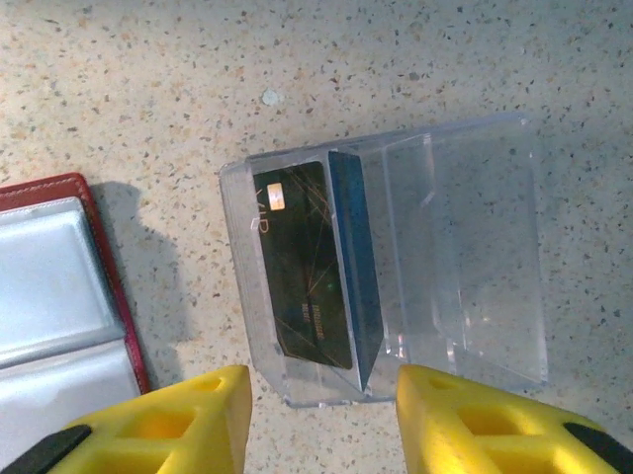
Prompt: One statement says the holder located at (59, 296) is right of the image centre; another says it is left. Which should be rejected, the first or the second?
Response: the first

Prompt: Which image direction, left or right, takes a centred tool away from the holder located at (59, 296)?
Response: right

